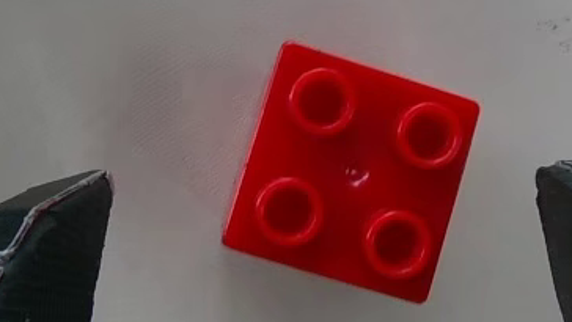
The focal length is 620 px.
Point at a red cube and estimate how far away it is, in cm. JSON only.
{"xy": [352, 170], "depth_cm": 9.9}
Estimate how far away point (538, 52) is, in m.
0.126
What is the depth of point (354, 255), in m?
0.098
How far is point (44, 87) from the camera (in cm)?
11.5
